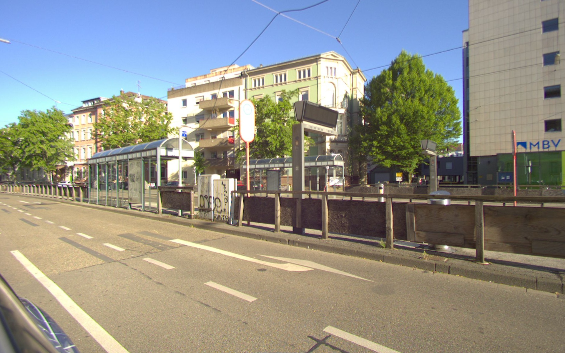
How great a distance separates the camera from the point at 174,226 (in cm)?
934

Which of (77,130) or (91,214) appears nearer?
(91,214)

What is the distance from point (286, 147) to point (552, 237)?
26.9 metres

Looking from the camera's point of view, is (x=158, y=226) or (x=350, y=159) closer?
(x=158, y=226)

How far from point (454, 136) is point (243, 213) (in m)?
32.4

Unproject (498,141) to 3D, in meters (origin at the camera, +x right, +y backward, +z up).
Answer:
(24.09, -32.02, 3.59)

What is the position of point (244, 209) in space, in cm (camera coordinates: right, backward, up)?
(-95, -838, -94)

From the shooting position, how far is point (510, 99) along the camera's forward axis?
31.4m

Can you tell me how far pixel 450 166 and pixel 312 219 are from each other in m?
68.5

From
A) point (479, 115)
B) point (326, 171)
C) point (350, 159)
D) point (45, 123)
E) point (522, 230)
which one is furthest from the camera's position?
point (45, 123)

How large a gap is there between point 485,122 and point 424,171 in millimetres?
36570

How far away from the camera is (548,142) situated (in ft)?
96.3

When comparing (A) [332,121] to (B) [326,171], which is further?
(B) [326,171]

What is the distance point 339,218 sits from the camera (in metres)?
6.24

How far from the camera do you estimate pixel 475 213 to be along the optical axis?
15.3 feet

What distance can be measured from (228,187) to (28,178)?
84119mm

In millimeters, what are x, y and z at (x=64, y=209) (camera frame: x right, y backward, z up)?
(-11176, -15321, -1724)

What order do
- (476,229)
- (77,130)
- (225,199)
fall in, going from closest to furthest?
(476,229) < (225,199) < (77,130)

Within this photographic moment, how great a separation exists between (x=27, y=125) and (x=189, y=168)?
3375 cm

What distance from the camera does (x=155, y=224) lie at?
9.73m

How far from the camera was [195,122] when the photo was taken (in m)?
45.2

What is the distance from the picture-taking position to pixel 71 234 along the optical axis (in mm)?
8184

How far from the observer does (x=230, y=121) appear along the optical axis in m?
40.8
